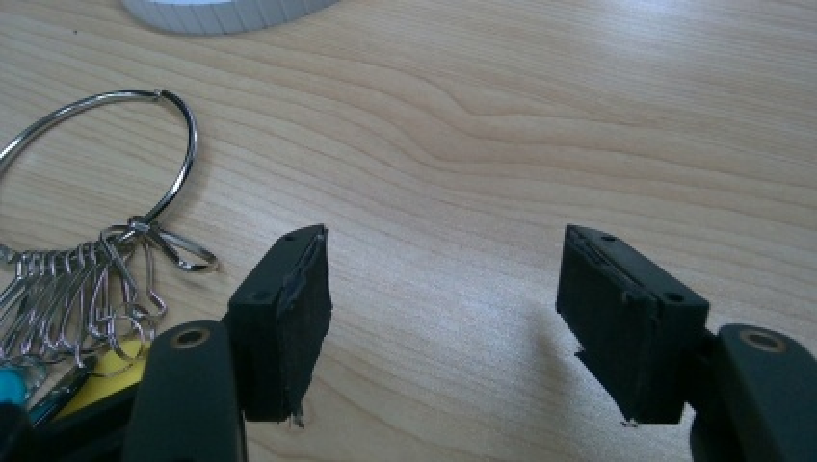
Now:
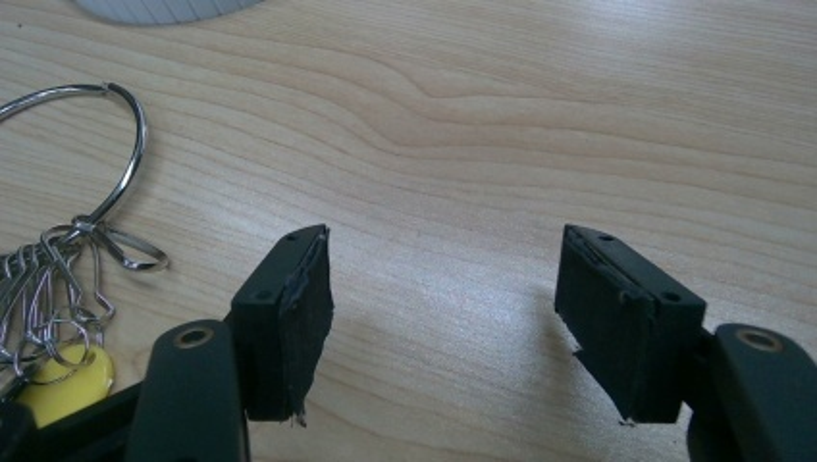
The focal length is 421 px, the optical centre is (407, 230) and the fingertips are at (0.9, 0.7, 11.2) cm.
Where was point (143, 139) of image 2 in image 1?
[194, 145]
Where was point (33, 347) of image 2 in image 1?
[92, 340]
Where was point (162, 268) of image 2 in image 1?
[212, 270]
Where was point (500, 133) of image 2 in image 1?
[539, 152]
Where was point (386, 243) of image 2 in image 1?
[429, 255]
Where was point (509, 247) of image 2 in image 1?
[549, 263]
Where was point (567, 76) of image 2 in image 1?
[604, 98]
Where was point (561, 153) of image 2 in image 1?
[600, 173]
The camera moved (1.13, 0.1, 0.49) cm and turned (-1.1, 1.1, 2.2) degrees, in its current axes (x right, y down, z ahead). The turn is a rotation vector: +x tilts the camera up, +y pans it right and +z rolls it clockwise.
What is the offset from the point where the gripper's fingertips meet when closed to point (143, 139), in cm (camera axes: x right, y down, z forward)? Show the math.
In image 1: (194, 145)
Lens distortion: small
Corrected for the turn = (194, 145) rotated by (1.1, -1.1, -2.2) degrees = (180, 144)
Disparity in x = 180 − 143 = 37 px
Pixels from centre = 180 − 407 = -227 px
Depth = (focal length × move right − pixels from centre × move ahead) / disparity = (421 × 1.13 − (-227) × 0.49) / 37 = (475.73 − (-111.23)) / 37 = 586.96 / 37 = 15.9 cm
Right of the camera = (x − centre x) × depth / focal length = (143 − 407) × 15.9 / 421 = -10.0 cm
Down from the camera = (y − centre y) × depth / focal length = (139 − 230) × 15.9 / 421 = -3.4 cm
Offset = (right, down, depth) − fingertips = (-10.0, -3.4, 15.9) − (0.9, 0.7, 11.2) = (-10.9, -4.1, 4.7) cm
Would closing now pinch that exact spot? no
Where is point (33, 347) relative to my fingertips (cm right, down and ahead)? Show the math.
In image 1: (92, 340)
Lens distortion: small
Corrected for the turn = (92, 340) rotated by (1.1, -1.1, -2.2) degrees = (85, 345)
Disparity in x = 85 − 33 = 52 px
Pixels from centre = 85 − 407 = -322 px
Depth = (focal length × move right − pixels from centre × move ahead) / disparity = (421 × 1.13 − (-322) × 0.49) / 52 = (475.73 − (-157.78)) / 52 = 633.51 / 52 = 12.2 cm
Right of the camera ≈ -11.0 cm
Down from the camera ≈ 3.4 cm
Offset = (right, down, depth) − fingertips = (-11.0, 3.4, 12.2) − (0.9, 0.7, 11.2) = (-11.9, 2.7, 1.0) cm
Would closing now pinch that exact spot? no
